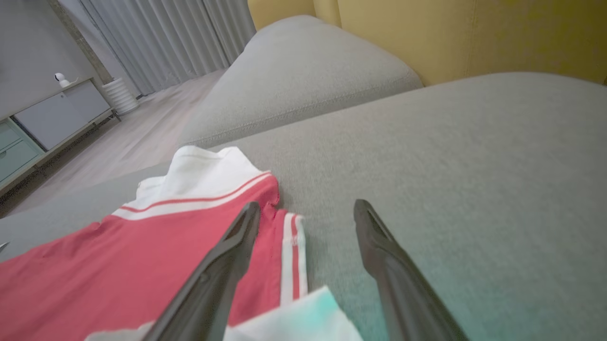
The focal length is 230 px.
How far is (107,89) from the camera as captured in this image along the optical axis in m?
2.50

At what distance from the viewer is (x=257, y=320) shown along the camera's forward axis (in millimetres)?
113

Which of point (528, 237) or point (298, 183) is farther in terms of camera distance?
point (298, 183)

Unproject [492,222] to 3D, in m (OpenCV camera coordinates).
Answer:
(0.104, 0.018, 0.127)

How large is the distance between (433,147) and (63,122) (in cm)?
277.1

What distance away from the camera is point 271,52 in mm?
812

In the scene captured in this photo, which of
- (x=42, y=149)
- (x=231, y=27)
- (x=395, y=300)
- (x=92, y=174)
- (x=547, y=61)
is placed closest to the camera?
(x=395, y=300)

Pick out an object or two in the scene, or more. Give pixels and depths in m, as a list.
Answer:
- yellow backrest [474, 32]: 0.351 m
- low cabinet [47, 118]: 1.757 m
- garment [118, 255]: 0.176 m

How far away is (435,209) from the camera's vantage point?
14.2cm

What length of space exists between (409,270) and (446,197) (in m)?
0.10

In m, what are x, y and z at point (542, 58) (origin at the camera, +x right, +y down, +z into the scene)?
(0.379, -0.209, 0.348)

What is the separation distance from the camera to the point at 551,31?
323 mm

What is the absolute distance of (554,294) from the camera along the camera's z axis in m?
0.10

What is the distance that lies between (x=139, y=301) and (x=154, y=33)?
12.858ft

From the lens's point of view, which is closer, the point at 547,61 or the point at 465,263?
the point at 465,263

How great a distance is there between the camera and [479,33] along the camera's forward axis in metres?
0.35

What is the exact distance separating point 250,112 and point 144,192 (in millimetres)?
296

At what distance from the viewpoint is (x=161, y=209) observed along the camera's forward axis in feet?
0.65
